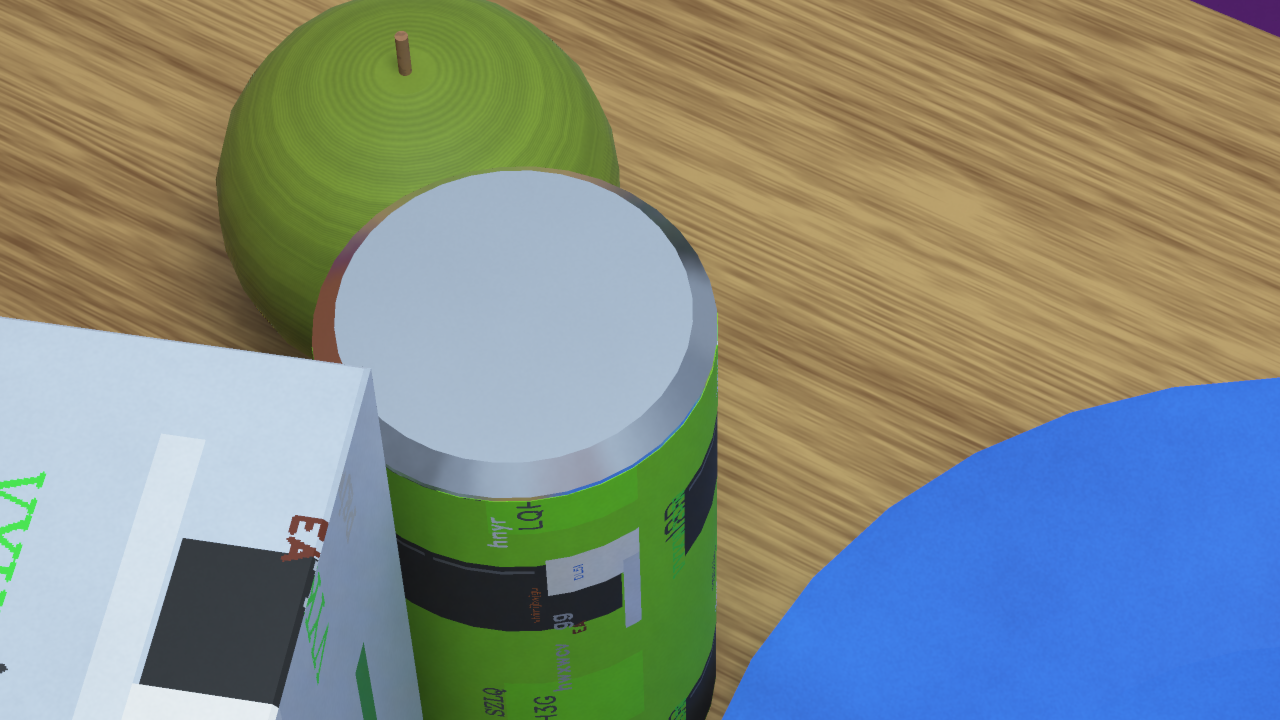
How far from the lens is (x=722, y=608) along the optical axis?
634 mm

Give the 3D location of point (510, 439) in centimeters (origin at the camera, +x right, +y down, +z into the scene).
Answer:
(-2.0, 1.2, 51.1)

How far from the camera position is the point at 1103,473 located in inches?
24.85

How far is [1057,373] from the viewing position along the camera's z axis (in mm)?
664

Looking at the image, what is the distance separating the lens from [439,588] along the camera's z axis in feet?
1.763

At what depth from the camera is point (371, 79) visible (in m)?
0.616

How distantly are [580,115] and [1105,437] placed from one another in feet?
0.393

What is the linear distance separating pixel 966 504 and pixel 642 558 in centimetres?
10.8

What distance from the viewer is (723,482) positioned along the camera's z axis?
65.0 cm

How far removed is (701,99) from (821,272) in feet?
0.173

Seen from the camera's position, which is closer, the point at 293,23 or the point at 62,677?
the point at 62,677

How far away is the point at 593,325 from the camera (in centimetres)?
52.3

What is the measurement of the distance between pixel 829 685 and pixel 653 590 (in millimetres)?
69

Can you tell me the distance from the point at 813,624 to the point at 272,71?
14.9 cm

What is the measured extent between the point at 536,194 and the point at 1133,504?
15.5 cm

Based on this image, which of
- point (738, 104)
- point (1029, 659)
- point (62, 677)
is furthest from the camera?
point (738, 104)

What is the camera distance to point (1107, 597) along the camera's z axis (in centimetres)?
62.3

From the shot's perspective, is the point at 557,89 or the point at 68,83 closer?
the point at 557,89

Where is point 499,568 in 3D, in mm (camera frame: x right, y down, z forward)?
(-23, 34, 527)

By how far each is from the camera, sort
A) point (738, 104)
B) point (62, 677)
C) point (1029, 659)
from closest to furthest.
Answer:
point (62, 677), point (1029, 659), point (738, 104)

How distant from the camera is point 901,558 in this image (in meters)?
0.619

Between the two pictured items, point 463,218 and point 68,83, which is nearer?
point 463,218

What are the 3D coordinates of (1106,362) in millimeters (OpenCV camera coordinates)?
(95, 1, 665)
